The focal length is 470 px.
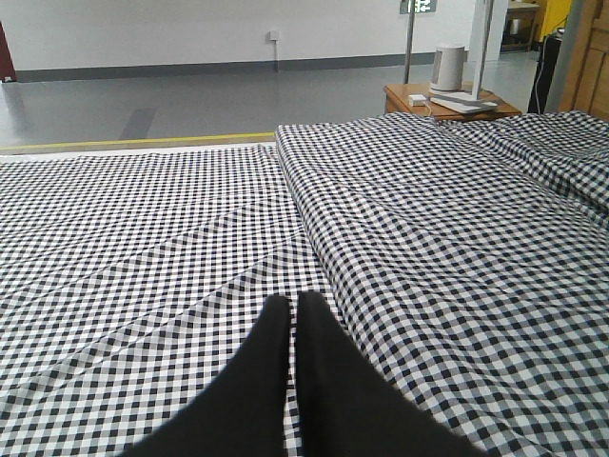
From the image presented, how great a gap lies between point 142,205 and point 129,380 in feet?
1.822

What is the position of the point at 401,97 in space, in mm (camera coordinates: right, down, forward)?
(435, -451, 1912)

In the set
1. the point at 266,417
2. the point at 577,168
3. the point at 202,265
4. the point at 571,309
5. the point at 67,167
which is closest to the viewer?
the point at 266,417

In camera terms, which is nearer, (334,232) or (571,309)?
(571,309)

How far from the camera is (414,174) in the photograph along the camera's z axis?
106.0 cm

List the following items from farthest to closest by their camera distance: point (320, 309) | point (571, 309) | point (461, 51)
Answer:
point (461, 51), point (571, 309), point (320, 309)

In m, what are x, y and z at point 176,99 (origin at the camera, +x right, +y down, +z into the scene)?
(-0.952, -0.888, 3.828)

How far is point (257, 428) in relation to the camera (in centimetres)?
6.4

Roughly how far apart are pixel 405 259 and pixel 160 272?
1.488 ft

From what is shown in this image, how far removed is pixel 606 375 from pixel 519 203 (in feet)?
1.375

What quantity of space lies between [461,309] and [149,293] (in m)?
0.521

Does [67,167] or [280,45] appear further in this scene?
[280,45]

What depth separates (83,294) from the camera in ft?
2.753

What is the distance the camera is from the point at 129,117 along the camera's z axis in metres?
3.457

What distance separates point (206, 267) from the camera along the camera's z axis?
906 millimetres

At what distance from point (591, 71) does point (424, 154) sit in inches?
29.43

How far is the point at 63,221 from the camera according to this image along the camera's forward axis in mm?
1081

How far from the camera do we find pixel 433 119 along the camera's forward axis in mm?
1371

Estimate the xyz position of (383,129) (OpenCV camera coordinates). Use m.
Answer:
(0.253, -0.224, 1.318)

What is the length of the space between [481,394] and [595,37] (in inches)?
53.48

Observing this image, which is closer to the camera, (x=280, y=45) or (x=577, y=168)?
(x=577, y=168)

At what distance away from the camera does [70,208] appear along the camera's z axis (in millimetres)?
1139

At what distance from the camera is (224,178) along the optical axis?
1271 millimetres
